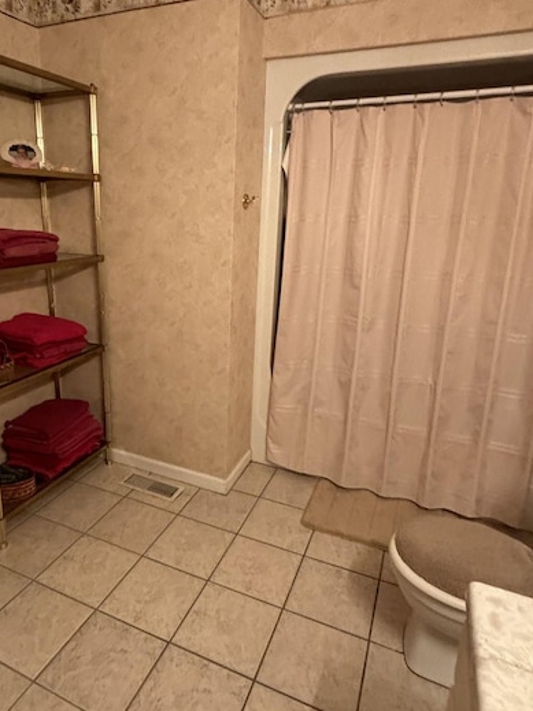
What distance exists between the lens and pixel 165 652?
1448 mm

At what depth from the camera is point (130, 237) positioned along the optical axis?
2.02 metres

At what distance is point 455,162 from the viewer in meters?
1.85

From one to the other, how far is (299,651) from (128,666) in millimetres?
514

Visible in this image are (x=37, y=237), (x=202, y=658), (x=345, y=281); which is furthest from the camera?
(x=345, y=281)

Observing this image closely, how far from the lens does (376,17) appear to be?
5.79ft

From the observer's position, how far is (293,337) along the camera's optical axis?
223cm

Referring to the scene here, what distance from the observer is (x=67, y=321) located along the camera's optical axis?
1983 millimetres

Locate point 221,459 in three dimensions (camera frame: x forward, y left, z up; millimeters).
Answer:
(2210, 227, -476)

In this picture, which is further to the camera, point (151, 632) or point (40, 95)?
point (40, 95)

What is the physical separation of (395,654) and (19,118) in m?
2.51

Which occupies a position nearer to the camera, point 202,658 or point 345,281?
point 202,658

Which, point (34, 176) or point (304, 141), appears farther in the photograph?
point (304, 141)

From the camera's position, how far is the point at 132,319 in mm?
2132

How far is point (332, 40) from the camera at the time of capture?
1829 millimetres

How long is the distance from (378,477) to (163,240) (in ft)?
4.76

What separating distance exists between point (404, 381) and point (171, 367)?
103 centimetres

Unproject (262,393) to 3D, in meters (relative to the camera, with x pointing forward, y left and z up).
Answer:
(2.40, 0.04, -0.18)

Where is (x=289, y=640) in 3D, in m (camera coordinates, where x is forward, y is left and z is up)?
(1.54, -0.06, -0.88)

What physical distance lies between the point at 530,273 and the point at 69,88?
200cm

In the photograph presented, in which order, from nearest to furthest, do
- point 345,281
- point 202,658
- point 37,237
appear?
point 202,658
point 37,237
point 345,281

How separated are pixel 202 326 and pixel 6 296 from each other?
0.91m

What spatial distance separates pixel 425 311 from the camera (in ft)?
6.66
